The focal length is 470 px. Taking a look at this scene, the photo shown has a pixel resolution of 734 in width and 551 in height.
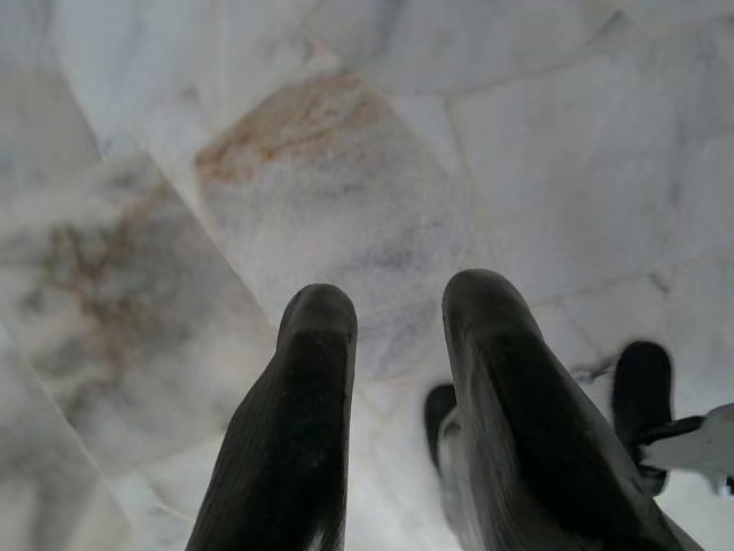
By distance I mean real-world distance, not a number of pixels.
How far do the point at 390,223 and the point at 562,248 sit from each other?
0.767ft

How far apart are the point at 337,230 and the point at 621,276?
15.16 inches

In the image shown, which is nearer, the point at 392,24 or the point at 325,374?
the point at 325,374

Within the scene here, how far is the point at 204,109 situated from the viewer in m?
0.662

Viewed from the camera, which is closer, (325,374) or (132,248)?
(325,374)

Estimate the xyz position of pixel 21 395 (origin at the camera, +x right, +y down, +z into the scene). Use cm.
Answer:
(-48.2, 16.1, 63.9)

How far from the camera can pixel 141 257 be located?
64.7 cm

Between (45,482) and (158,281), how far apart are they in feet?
1.013

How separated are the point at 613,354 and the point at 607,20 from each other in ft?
1.525

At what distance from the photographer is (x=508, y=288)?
0.092 meters

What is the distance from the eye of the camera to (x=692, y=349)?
24.02 inches

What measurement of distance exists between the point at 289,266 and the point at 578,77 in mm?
479

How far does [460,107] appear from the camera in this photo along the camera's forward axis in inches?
25.34

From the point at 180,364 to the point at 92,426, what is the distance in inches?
5.79

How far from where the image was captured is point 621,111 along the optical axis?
0.637 metres

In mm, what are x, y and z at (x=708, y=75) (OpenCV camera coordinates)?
(466, -281, 639)

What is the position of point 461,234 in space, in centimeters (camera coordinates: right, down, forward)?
(12.2, -5.8, 62.9)

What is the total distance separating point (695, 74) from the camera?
25.18 inches

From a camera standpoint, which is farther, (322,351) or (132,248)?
(132,248)

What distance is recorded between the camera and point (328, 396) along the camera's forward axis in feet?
0.204

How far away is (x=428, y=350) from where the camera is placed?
619mm
